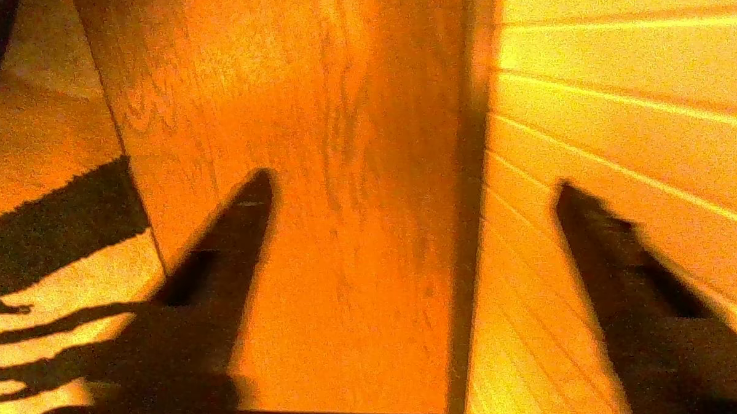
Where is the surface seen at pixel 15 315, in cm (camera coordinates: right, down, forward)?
(-43.1, 13.3, 48.5)

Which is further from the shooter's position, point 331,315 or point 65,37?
point 331,315

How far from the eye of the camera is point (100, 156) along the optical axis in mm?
447

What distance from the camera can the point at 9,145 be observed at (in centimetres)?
42.2

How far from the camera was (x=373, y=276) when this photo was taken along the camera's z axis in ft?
1.838

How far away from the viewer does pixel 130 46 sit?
1.360 feet

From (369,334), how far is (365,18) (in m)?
0.435

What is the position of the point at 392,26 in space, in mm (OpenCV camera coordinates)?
(27, -203, 440)

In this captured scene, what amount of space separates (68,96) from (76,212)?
0.132m

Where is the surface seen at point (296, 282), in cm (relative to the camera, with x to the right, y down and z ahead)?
(-9.9, 10.4, 54.4)

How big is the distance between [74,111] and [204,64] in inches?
5.78

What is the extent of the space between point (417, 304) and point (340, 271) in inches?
5.25

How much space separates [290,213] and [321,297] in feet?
0.446

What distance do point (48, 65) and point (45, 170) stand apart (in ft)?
0.371

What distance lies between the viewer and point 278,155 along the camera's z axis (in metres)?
0.476

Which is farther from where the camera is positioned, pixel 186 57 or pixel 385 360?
pixel 385 360

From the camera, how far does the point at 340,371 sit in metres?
0.614

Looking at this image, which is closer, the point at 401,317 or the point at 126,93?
the point at 126,93

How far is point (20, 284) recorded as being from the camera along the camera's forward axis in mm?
474

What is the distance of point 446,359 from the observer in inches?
25.20

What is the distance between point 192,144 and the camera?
0.458m
